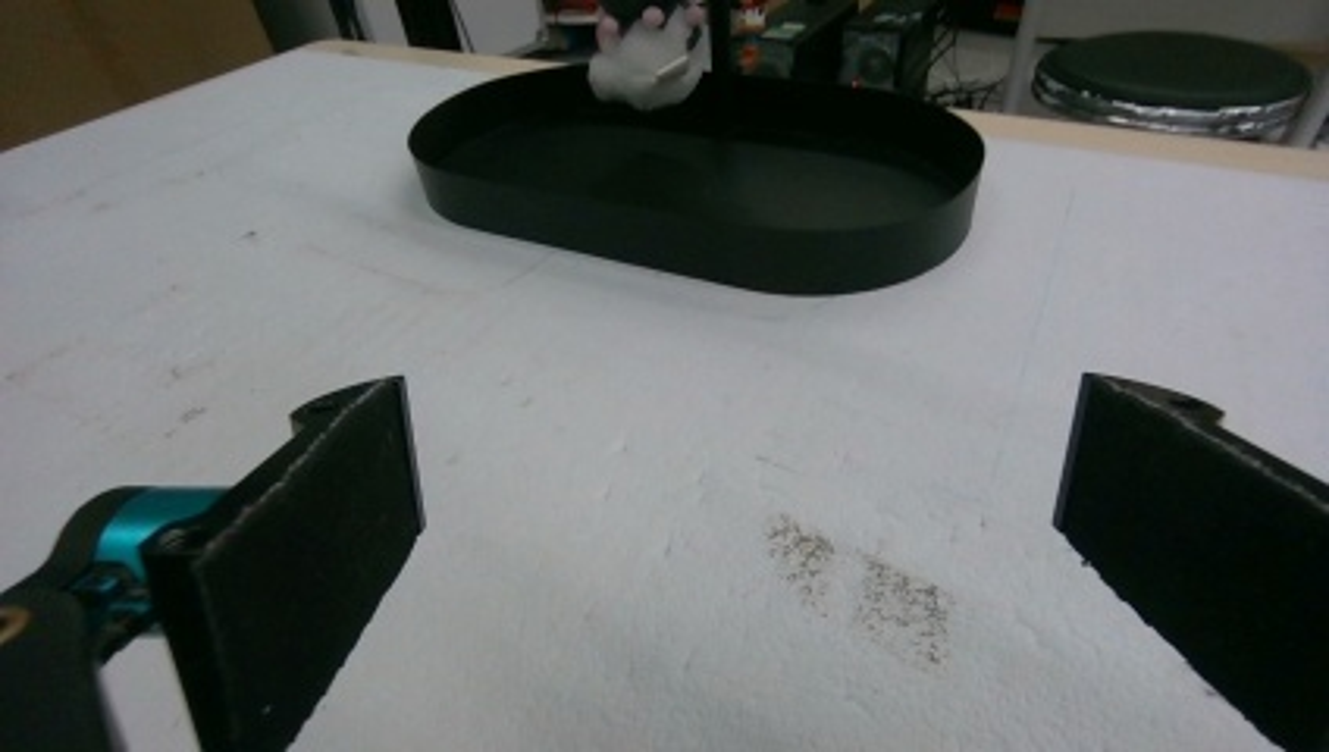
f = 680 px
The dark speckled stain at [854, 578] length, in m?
0.046 m.

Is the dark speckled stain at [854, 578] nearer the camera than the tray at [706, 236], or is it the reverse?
The dark speckled stain.

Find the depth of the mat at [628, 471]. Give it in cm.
21.3 cm.

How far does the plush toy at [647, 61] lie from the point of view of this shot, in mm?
346 mm.

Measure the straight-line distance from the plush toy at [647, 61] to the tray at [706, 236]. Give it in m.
0.129 m.

